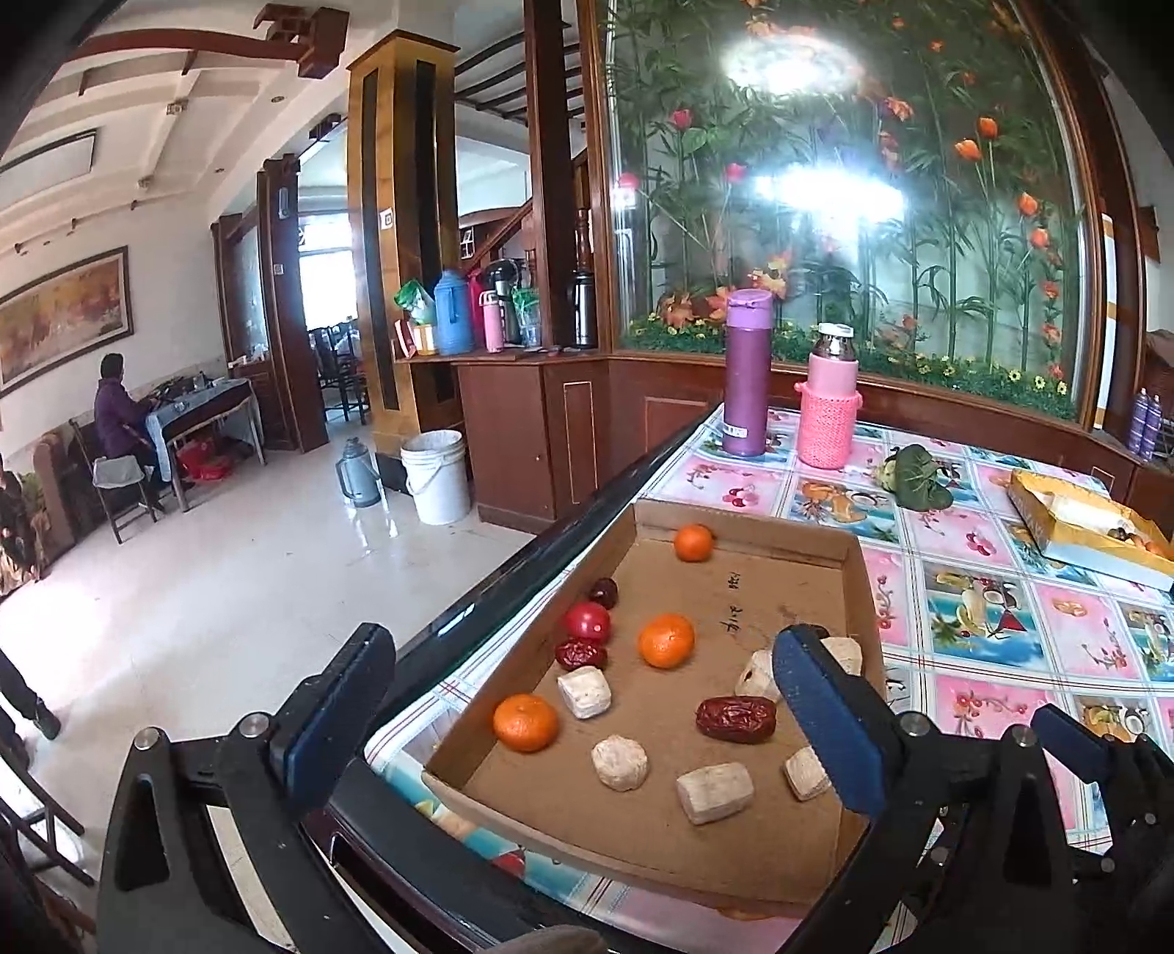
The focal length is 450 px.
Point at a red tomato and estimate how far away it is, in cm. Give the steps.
Location: (587, 622)
Edges: (565, 616), (611, 626)
Apparent span = √((611 - 565)² + (626 - 616)²) = 47 px
Real span ≈ 3.0 cm
Distance from the camera = focal length × real span / apparent span = 450 × 3.0 / 47 = 28.7 cm
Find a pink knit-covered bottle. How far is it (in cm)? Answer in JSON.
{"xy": [829, 401], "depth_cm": 49.5}
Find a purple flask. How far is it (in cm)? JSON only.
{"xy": [746, 371], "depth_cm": 54.7}
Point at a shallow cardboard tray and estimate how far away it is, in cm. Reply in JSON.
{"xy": [741, 525], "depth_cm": 37.3}
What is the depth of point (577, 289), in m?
1.58
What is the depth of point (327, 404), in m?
3.95
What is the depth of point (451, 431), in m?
2.06
